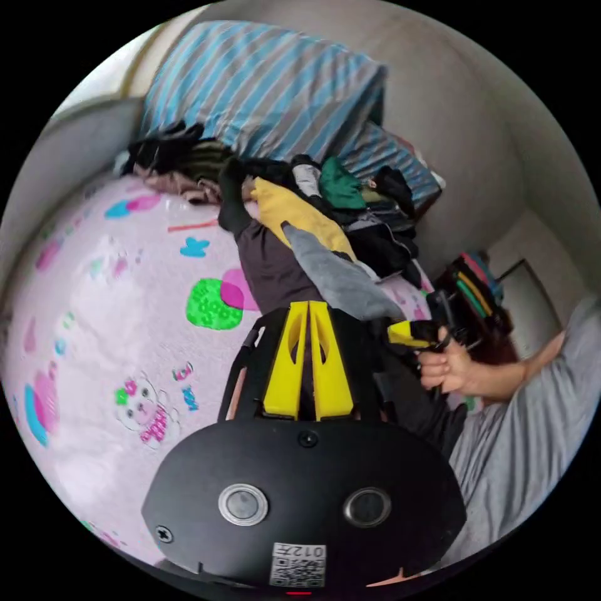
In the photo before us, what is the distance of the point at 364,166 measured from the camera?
92.2cm

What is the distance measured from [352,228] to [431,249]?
2348 millimetres

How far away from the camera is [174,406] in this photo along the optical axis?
0.782 feet

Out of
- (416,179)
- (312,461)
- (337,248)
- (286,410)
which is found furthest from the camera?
(416,179)

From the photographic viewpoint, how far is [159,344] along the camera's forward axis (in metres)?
0.282

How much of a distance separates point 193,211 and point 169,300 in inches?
14.96

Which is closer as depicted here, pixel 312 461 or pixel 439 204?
pixel 312 461

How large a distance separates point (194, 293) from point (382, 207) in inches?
44.54

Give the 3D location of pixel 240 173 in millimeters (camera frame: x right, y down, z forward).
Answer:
(-221, -465, 491)

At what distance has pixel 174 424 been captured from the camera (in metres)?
0.221

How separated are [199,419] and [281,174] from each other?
41.79 inches

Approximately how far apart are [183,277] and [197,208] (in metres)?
0.331

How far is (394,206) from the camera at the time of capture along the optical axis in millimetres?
943

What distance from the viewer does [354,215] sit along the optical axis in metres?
0.905

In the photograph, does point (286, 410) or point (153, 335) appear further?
point (153, 335)

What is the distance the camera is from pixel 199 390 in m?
0.275

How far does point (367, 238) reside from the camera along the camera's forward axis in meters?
0.764

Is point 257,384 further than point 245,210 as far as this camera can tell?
No

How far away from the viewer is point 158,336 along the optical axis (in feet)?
0.942

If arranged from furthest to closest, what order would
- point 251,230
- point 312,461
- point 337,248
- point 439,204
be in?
point 439,204 → point 337,248 → point 251,230 → point 312,461

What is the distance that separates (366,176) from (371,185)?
0.130 m

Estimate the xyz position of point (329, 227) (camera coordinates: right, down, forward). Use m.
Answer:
(0.102, -0.301, 0.633)

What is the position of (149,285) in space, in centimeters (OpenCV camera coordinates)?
(-37.0, -5.0, 32.6)
